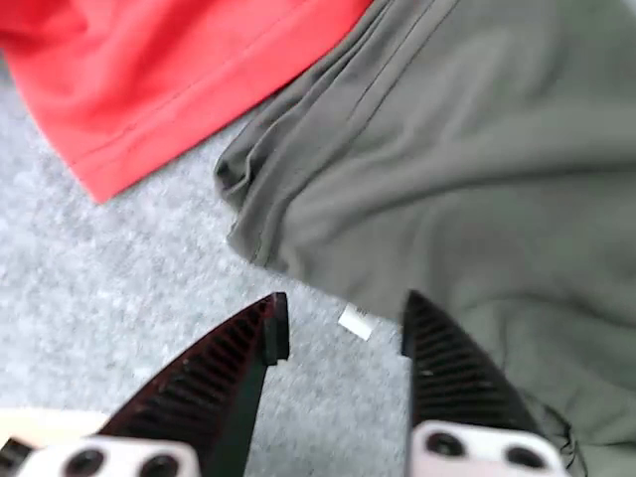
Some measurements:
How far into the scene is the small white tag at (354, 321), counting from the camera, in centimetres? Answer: 21.0 cm
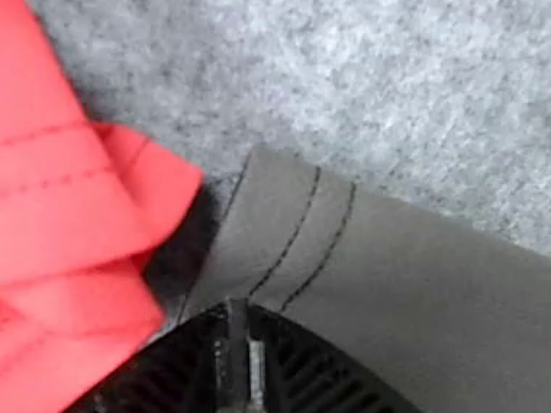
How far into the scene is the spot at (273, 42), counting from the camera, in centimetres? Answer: 11.3 cm
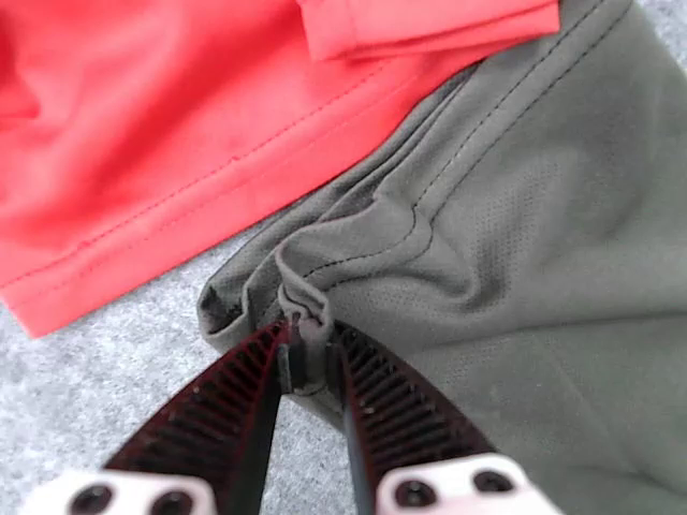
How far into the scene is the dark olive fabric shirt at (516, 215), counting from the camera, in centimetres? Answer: 13.2 cm
